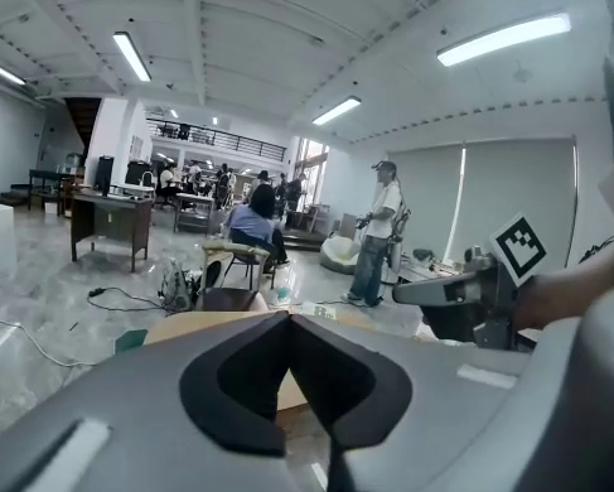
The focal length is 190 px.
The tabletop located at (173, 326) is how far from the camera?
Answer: 63.4 centimetres
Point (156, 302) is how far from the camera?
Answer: 131.6 centimetres
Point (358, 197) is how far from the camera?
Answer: 454.9 centimetres
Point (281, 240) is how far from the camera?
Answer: 224.9 centimetres
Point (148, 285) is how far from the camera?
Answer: 146.7 centimetres
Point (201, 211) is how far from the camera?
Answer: 386.2 centimetres
